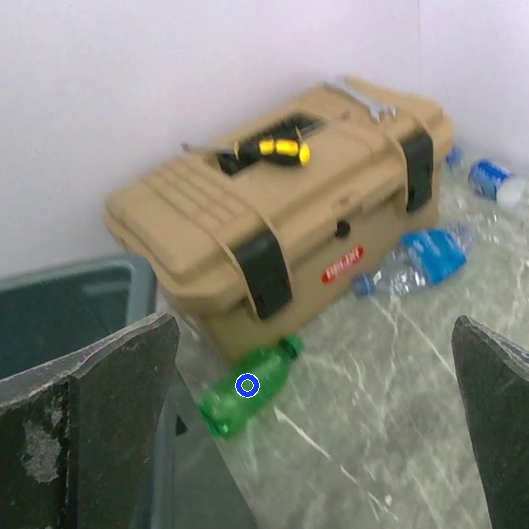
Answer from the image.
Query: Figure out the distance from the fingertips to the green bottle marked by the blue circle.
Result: roughly 44.1 centimeters
